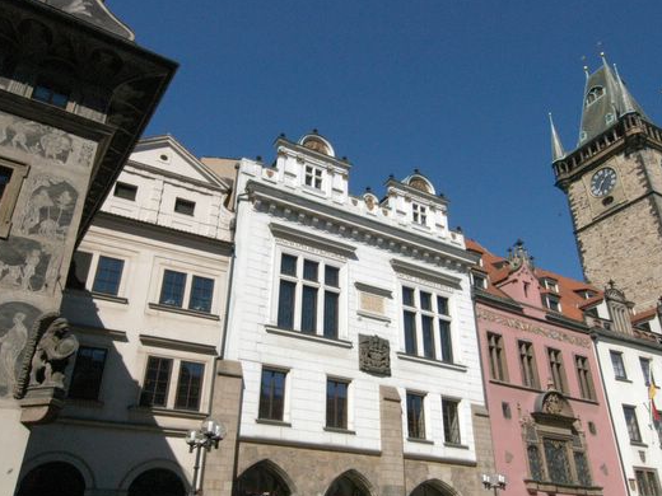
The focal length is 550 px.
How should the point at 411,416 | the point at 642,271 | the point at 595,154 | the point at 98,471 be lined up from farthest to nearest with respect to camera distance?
the point at 595,154 → the point at 642,271 → the point at 411,416 → the point at 98,471

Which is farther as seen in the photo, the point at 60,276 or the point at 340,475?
the point at 340,475

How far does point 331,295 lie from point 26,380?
14452 mm

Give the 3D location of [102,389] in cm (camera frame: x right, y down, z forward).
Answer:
(-742, 461, 1757)

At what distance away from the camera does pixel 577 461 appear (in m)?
28.0

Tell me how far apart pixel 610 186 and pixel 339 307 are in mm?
39580

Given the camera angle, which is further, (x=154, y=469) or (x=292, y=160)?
(x=292, y=160)

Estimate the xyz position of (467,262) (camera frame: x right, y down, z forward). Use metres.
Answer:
(7.15, 0.80, 29.07)

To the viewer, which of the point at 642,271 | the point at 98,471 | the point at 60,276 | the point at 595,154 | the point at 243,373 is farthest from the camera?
the point at 595,154

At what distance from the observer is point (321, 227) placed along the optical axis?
2515 cm

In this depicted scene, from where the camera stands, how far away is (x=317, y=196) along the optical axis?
2600 cm

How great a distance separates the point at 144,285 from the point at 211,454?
648 cm

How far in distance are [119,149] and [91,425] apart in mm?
8604

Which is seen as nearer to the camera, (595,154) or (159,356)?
(159,356)

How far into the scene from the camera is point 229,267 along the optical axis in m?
21.9

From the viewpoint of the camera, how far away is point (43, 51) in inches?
575

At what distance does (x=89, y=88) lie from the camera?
49.7ft

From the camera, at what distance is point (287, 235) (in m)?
23.9

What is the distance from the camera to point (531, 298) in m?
32.3

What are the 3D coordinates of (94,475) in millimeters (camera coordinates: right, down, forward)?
(-7160, 6895, 16307)

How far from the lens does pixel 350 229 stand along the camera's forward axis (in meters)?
25.8

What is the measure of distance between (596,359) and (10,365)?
31.2 metres

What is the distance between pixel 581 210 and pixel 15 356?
53.9 metres
